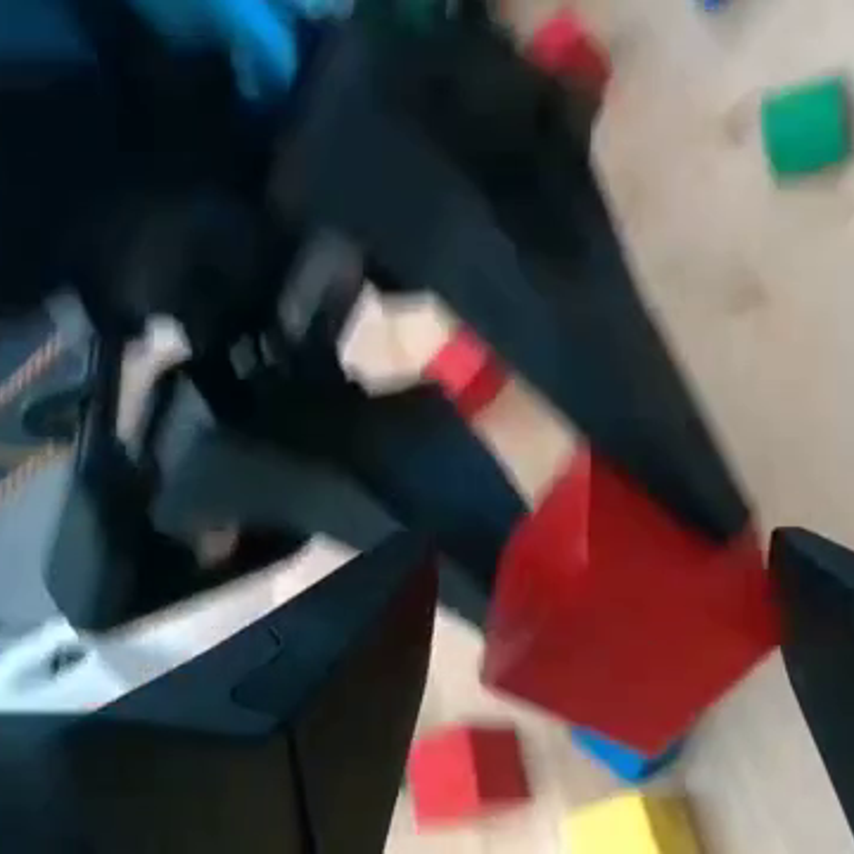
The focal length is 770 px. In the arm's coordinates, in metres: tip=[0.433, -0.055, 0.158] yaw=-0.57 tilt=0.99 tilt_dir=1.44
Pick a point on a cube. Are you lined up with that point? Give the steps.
Cube: pixel (629, 603)
Going straight down, the gripper lands at: (610, 568)
Gap right in the picture: about 0.006 m
Gap up in the picture: about -0.008 m
Picture right, in the arm's axes = (cos(yaw), sin(yaw)) = (cos(-0.57), sin(-0.57)) = (0.842, -0.540)
Picture up, in the arm's axes = (-sin(yaw), cos(yaw)) = (0.540, 0.842)
Move = gap right * picture right + gap up * picture up = 0.006 * (0.842, -0.540) + (-0.008) * (0.540, 0.842) = (0.001, -0.010) m
New position = tip + move = (0.433, -0.055) + (0.001, -0.010) = (0.434, -0.065) m
Distance to move = sqrt(0.001^2 + (-0.010)^2) = 0.010 m
Lined up (within 0.02 m)? 0.010 < 0.02, so yes
